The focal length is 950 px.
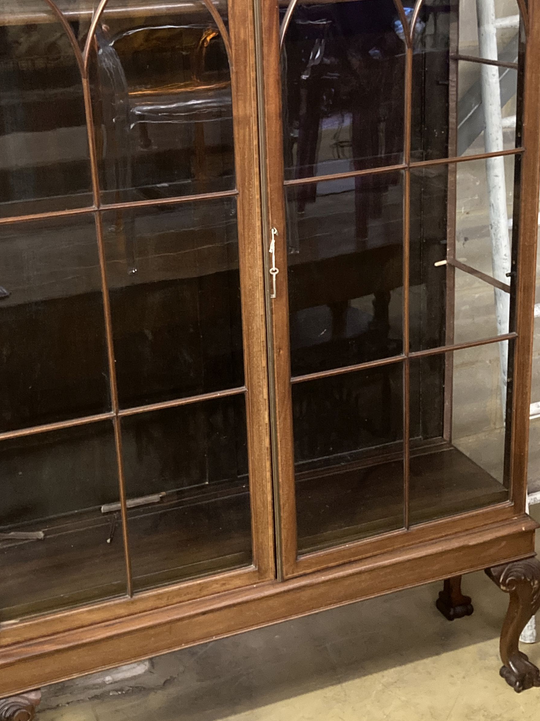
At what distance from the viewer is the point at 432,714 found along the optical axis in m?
2.09

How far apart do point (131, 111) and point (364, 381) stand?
69cm

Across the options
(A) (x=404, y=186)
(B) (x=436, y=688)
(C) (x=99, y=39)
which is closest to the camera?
(C) (x=99, y=39)

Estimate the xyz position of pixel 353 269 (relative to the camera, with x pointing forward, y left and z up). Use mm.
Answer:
(1802, -158, 173)

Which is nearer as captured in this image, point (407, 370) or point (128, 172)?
point (128, 172)

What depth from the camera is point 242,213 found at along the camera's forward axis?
5.25 feet

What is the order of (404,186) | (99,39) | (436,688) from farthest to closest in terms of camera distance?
1. (436,688)
2. (404,186)
3. (99,39)

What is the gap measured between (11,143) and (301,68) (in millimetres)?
515

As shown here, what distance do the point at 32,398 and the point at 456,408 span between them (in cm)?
88

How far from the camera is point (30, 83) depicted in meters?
1.47

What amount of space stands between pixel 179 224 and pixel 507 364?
29.5 inches

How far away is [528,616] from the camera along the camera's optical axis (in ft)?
6.91

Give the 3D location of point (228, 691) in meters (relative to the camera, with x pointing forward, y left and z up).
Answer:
(2.17, 0.09, -0.73)

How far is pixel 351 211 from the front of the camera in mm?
1738

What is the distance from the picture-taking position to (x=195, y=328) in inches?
68.4

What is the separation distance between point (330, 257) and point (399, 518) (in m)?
0.55

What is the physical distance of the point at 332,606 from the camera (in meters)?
1.90

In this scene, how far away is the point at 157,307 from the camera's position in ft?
5.63

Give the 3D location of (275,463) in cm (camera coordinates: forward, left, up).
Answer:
(178, -1, -19)

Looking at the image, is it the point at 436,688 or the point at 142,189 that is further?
the point at 436,688

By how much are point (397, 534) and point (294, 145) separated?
0.80 metres

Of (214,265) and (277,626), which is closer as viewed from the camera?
(214,265)

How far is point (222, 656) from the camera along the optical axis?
228 cm
